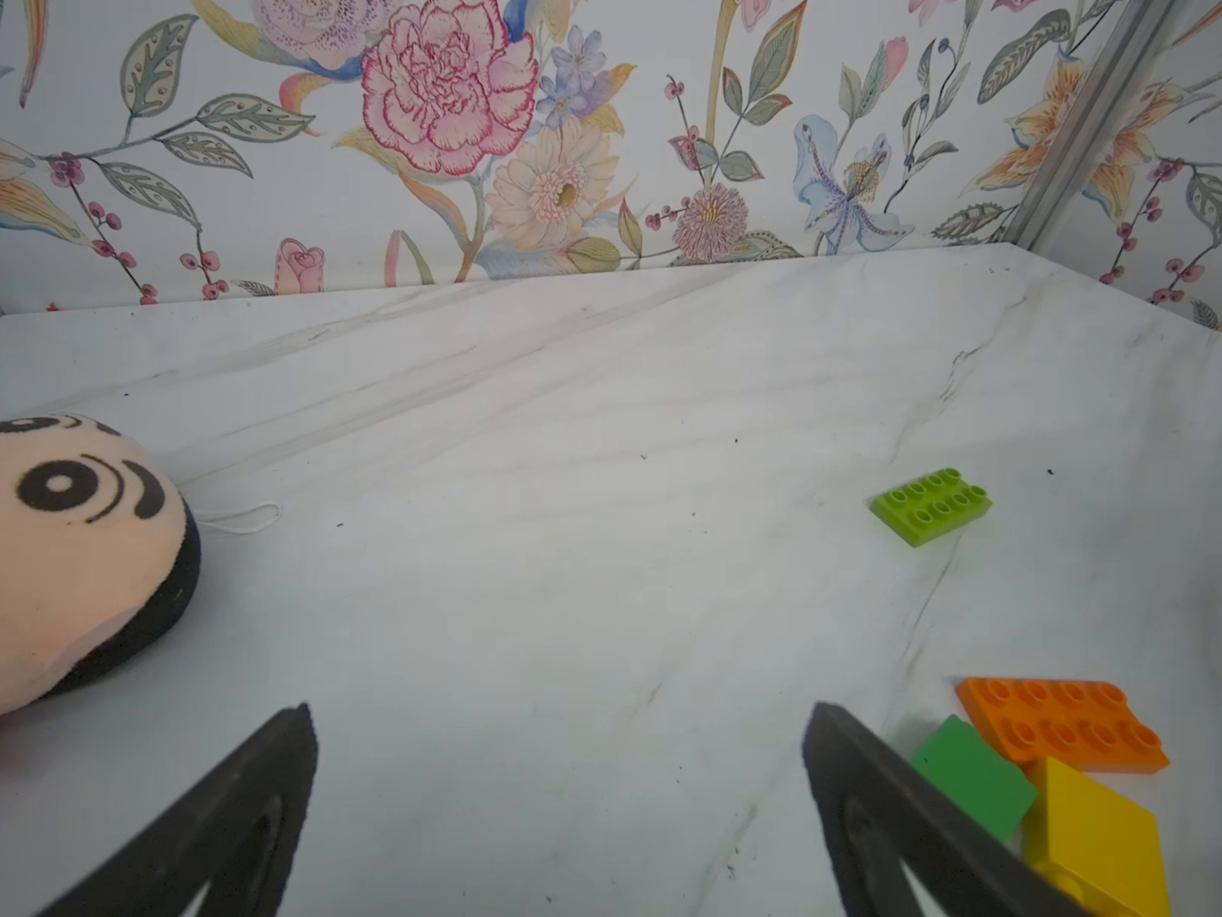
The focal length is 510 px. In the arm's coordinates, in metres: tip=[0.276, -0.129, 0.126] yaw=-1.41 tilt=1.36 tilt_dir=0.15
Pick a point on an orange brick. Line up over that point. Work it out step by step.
Orange brick: at (1070, 720)
Going straight down, the gripper lands at: (547, 909)
Offset right in the image ≈ 0.212 m
Offset up in the image ≈ 0.055 m
Image right, in the arm's axes = (cos(yaw), sin(yaw)) = (cos(-1.41), sin(-1.41)) = (0.160, -0.987)
Image up, in the arm's axes = (-sin(yaw), cos(yaw)) = (0.987, 0.160)
Move = offset right × image right + offset up × image up = 0.212 × (0.160, -0.987) + 0.055 × (0.987, 0.160) = (0.088, -0.200) m
Goal = tip + move = (0.276, -0.129) + (0.088, -0.200) = (0.364, -0.329) m
Length of the move = √(0.088² + (-0.200)²) = 0.219 m
Lined up before moving (within 0.02 m)? 0.219 ≥ 0.02, so no
